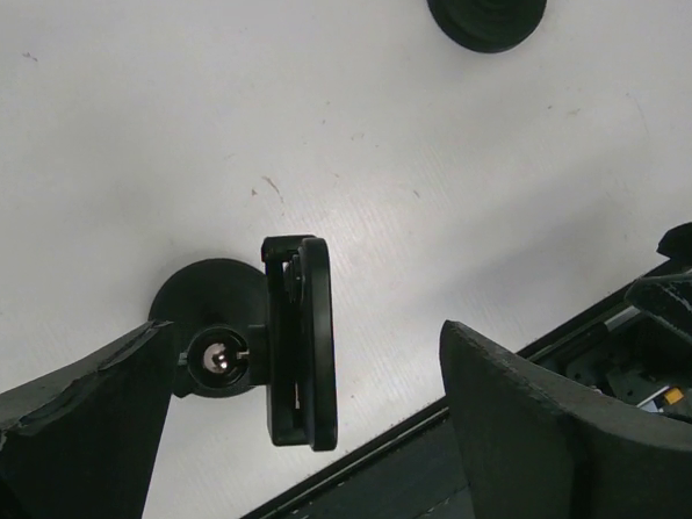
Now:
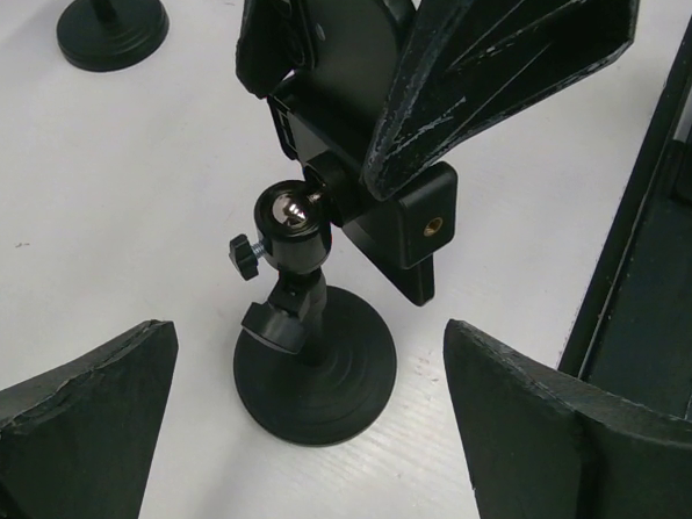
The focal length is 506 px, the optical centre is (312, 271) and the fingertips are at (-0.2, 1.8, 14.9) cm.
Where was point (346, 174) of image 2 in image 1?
[267, 347]
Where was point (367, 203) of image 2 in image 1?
[273, 376]
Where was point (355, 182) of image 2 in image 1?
[270, 358]
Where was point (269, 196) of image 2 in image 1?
[206, 339]
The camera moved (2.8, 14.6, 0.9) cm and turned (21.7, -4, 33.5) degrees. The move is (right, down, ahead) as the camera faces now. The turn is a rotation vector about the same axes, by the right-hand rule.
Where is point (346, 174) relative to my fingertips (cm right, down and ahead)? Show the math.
Match in image 1: (267, 347)
Lens distortion: small
With the camera's turn undone = (267, 347) rotated by (-21.7, 4, -33.5) degrees = (414, 558)
Shift in y = 558 - 174 = 384 px
Pixels from centre = 558 - 271 = 287 px
Depth = (focal length · move down - pixels from centre · move ahead) / shift = (506 · 14.6 - 287 · 0.9) / 384 = (7387.6 - 258.3) / 384 = 7129.3 / 384 = 18.6 cm
Right of the camera = (x - centre x) · depth / focal length = (346 - 312) · 18.6 / 506 = 1.2 cm
Down from the camera = (y - centre y) · depth / focal length = (174 - 271) · 18.6 / 506 = -3.6 cm
Offset = (right, down, depth) - fingertips = (1.2, -3.6, 18.6) - (-0.2, 1.8, 14.9) = (1.4, -5.4, 3.7) cm
Is that point where the fingertips would close? no
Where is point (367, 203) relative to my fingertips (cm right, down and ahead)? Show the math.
Match in image 1: (273, 376)
Lens distortion: small
With the camera's turn undone = (273, 376) rotated by (-21.7, 4, -33.5) degrees = (440, 587)
Shift in y = 587 - 203 = 384 px
Pixels from centre = 587 - 271 = 316 px
Depth = (focal length · move down - pixels from centre · move ahead) / shift = (506 · 14.6 - 316 · 0.9) / 384 = (7387.6 - 284.4) / 384 = 7103.2 / 384 = 18.5 cm
Right of the camera = (x - centre x) · depth / focal length = (367 - 312) · 18.5 / 506 = 2.0 cm
Down from the camera = (y - centre y) · depth / focal length = (203 - 271) · 18.5 / 506 = -2.5 cm
Offset = (right, down, depth) - fingertips = (2.0, -2.5, 18.5) - (-0.2, 1.8, 14.9) = (2.2, -4.3, 3.6) cm
Is that point where the fingertips would close? no
